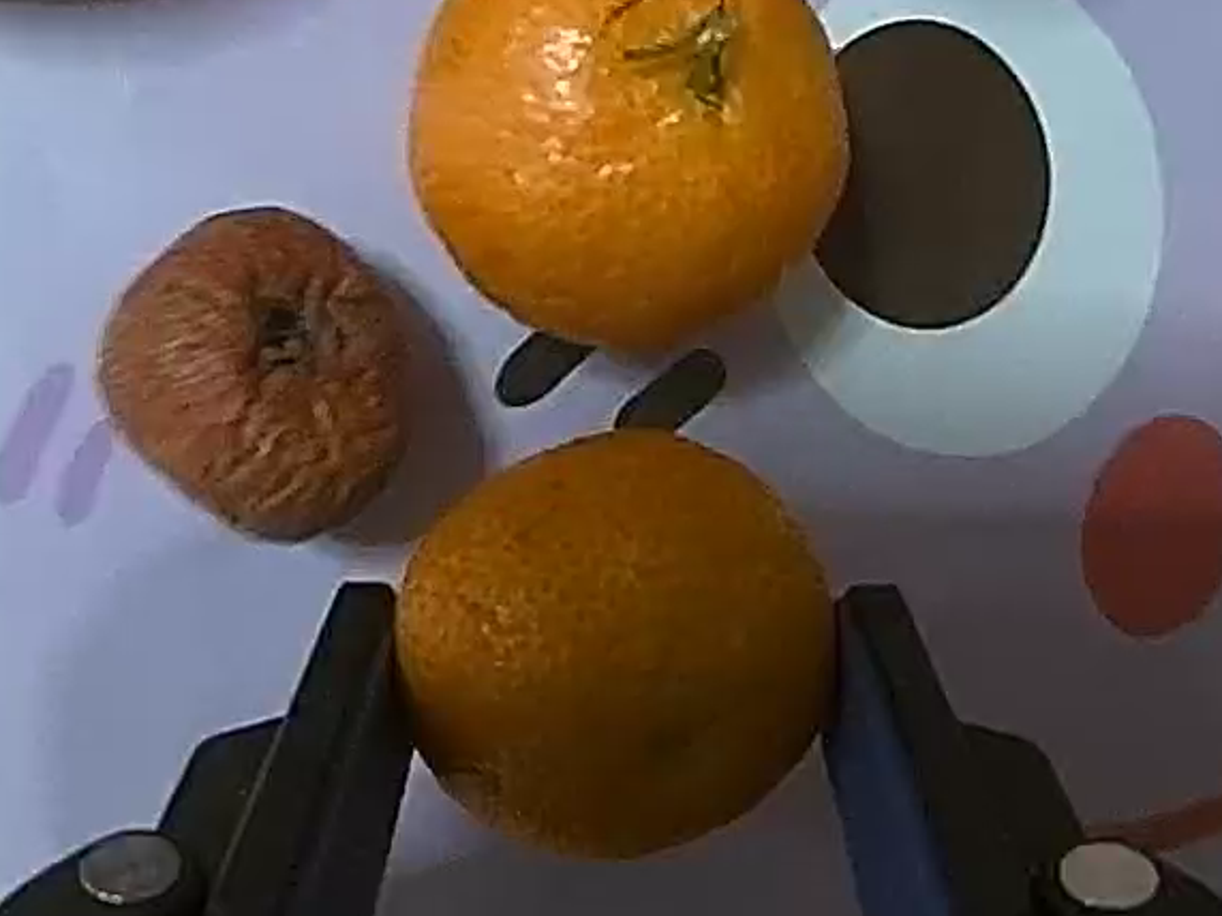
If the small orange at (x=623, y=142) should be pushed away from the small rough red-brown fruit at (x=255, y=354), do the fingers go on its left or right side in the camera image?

left

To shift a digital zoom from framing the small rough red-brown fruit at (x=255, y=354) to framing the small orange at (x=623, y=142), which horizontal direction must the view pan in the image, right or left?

right

